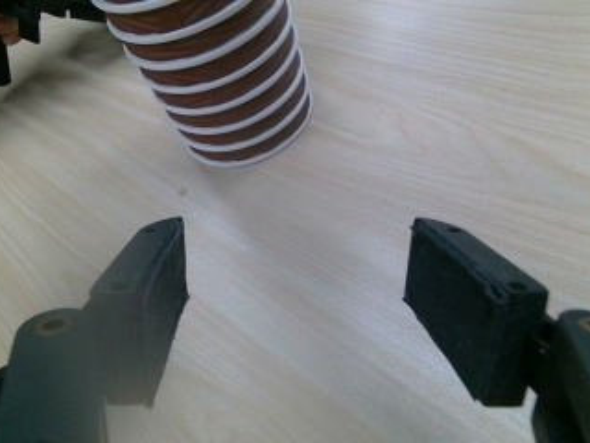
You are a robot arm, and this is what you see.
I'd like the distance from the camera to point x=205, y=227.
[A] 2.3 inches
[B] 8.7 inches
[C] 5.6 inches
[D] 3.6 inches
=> B
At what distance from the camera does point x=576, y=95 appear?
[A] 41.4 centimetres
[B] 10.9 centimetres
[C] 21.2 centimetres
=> C
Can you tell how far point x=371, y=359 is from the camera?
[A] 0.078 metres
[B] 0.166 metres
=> B
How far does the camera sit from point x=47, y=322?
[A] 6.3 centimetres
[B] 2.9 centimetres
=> A
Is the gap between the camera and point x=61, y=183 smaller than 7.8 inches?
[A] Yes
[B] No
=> B
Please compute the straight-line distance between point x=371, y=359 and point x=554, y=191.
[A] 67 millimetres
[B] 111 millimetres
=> B
